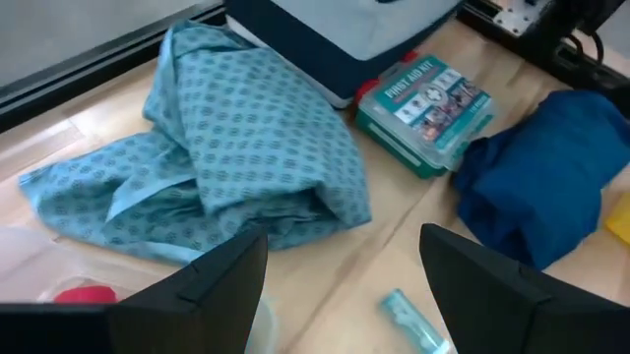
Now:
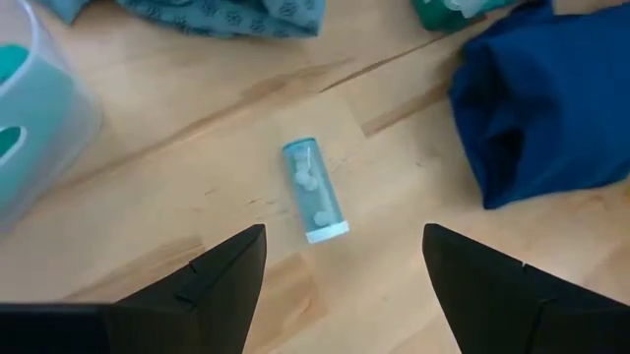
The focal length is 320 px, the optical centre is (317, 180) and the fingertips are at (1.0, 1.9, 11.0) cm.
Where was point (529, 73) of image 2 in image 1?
[508, 200]
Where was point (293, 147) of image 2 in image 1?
[389, 299]
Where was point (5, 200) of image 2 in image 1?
out of view
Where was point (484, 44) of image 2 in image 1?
[472, 189]
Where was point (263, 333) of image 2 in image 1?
out of view
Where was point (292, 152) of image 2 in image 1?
[389, 303]
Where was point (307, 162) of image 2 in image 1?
[400, 305]
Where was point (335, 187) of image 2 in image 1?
[425, 314]
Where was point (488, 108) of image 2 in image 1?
[490, 220]
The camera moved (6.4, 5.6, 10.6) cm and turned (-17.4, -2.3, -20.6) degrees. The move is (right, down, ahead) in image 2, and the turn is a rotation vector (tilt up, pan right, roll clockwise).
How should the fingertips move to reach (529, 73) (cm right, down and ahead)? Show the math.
Same point in image 1: (508, 200)
Lens distortion: small
Without the rotation = (508, 200) rotated by (17.4, 2.3, 20.6) degrees = (522, 174)
Shift in y = 174 − 73 = 101 px
Pixels from centre = 174 − 180 = -6 px
Depth = (focal length × move down − pixels from centre × move ahead) ÷ shift = (320 × 5.6 − (-6) × 10.6) ÷ 101 = (1792 − (-63.6)) ÷ 101 = 1855.6 ÷ 101 = 18.4 cm
Right of the camera = (x − centre x) × depth ÷ focal length = (529 − 317) × 18.4 ÷ 320 = 12.2 cm
Down from the camera = (y − centre y) × depth ÷ focal length = (73 − 180) × 18.4 ÷ 320 = -6.2 cm
Offset = (right, down, depth) − fingertips = (12.2, -6.2, 18.4) − (1.0, 1.9, 11.0) = (11.2, -8.1, 7.4) cm
Between the fingers? no
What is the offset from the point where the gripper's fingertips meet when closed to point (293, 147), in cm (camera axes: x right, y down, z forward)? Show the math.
Same point in image 1: (389, 299)
Lens distortion: small
Without the rotation = (389, 299) rotated by (17.4, 2.3, 20.6) degrees = (370, 218)
Shift in x = 370 − 293 = 77 px
Pixels from centre = 370 − 317 = 53 px
Depth = (focal length × move right − pixels from centre × move ahead) ÷ shift = (320 × 6.4 − 53 × 10.6) ÷ 77 = (2048 − 561.8) ÷ 77 = 1486.2 ÷ 77 = 19.3 cm
Right of the camera = (x − centre x) × depth ÷ focal length = (293 − 317) × 19.3 ÷ 320 = -1.4 cm
Down from the camera = (y − centre y) × depth ÷ focal length = (147 − 180) × 19.3 ÷ 320 = -2.0 cm
Offset = (right, down, depth) − fingertips = (-1.4, -2.0, 19.3) − (1.0, 1.9, 11.0) = (-2.4, -3.9, 8.3) cm
Between the fingers? no
